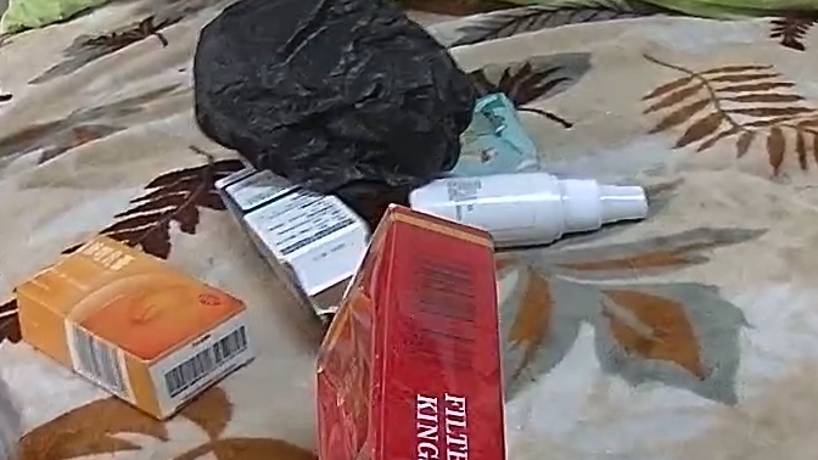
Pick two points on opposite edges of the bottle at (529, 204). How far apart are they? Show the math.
Real size ≈ 3.1 cm
Edge pixels: (527, 169), (532, 246)
Size in the image = √((532 - 527)² + (246 - 169)²) = 77 px
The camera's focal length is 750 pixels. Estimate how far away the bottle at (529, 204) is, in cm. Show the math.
Depth = focal length · real size / size in the image = 750 · 3.1 / 77 = 30.2 cm
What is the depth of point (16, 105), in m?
0.503
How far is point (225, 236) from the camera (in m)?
0.328
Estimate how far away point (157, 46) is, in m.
0.539
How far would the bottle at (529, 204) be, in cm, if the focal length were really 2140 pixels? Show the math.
Depth = focal length · real size / size in the image = 2140 · 3.1 / 77 = 86.2 cm
